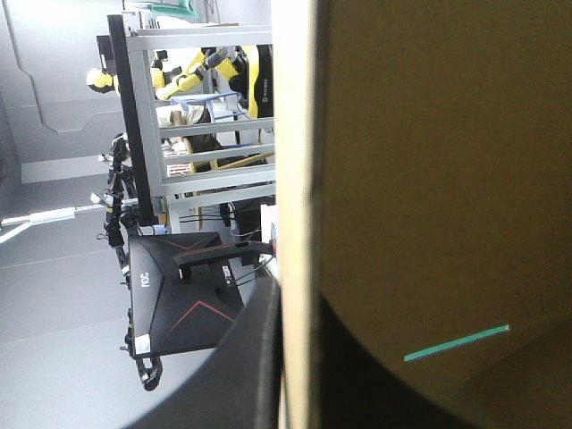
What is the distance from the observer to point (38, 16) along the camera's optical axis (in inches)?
141.70

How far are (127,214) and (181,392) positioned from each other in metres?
1.943

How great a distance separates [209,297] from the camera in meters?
1.484

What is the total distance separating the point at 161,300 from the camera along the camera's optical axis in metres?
1.463

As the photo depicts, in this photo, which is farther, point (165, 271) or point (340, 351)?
point (165, 271)

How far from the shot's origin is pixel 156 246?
1731 millimetres

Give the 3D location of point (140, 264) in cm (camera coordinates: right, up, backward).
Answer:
(-52.0, -26.7, -163.0)

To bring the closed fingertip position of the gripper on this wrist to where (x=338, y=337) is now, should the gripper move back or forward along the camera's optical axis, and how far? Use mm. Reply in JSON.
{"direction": "back", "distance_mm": 35}

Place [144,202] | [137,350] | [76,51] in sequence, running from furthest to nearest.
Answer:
[76,51]
[144,202]
[137,350]

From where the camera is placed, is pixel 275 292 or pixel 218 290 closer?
pixel 275 292

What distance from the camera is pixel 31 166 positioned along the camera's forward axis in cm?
419.4

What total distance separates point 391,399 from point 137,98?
5.656ft

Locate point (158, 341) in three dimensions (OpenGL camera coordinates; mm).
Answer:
(-364, -440, -1307)

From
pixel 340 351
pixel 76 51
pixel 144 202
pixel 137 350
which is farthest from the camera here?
pixel 76 51

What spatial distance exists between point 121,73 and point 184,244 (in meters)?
0.676

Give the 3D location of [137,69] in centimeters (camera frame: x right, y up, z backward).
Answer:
(-53.2, 45.2, -162.9)

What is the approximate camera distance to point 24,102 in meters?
3.943

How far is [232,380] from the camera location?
7.1 centimetres

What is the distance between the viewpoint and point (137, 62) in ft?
5.330

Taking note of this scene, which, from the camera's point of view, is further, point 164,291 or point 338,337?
point 164,291

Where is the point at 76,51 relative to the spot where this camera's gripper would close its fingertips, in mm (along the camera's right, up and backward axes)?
(-1733, 1219, -3632)

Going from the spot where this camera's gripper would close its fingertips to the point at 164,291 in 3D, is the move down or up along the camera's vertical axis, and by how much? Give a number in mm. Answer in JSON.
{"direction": "down", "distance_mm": 305}

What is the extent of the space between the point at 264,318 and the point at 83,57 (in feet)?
13.864

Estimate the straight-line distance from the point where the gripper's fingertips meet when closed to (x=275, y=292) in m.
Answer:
0.017

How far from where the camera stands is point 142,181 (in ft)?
5.785

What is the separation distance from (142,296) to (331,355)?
151.3 centimetres
